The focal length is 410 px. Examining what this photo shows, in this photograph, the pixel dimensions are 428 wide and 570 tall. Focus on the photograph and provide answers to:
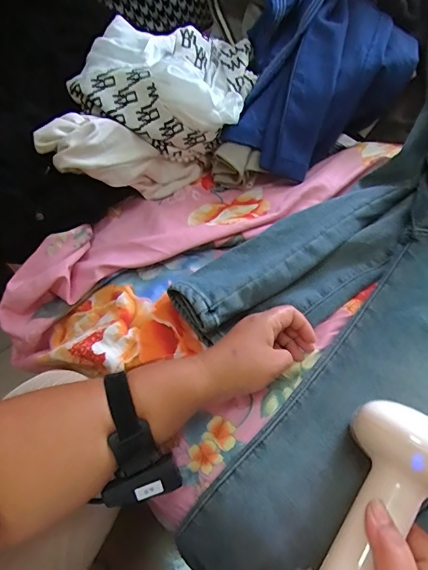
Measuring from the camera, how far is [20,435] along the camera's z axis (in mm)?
324

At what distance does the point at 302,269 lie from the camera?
48.1 cm

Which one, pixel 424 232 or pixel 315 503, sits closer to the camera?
pixel 315 503

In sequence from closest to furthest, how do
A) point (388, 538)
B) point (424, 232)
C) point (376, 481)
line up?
point (388, 538) < point (376, 481) < point (424, 232)

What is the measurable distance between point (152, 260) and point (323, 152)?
12.29 inches

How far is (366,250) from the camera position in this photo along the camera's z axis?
1.675ft

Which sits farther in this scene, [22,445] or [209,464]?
[209,464]

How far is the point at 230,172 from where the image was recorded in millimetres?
590

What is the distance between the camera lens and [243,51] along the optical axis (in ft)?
1.995

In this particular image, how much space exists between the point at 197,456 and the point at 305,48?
56.4cm

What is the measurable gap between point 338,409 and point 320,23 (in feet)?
1.778

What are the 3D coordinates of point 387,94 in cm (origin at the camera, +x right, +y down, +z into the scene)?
(25.6, -28.2, 60.1)

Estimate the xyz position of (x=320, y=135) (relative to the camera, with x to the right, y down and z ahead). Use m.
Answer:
(0.152, -0.213, 0.578)

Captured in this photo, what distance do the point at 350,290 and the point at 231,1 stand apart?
0.591 metres

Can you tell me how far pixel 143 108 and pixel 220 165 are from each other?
13.3 centimetres

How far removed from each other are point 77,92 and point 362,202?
1.325 ft

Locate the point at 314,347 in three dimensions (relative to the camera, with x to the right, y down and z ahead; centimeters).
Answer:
(11.3, 7.0, 45.4)

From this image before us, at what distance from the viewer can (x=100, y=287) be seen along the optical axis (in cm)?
51.2

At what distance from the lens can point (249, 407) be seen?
1.407 feet

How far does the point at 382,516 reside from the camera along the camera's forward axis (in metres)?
0.282

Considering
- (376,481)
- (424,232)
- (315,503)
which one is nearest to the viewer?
(376,481)

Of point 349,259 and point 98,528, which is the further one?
point 349,259

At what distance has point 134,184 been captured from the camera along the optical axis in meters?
0.548
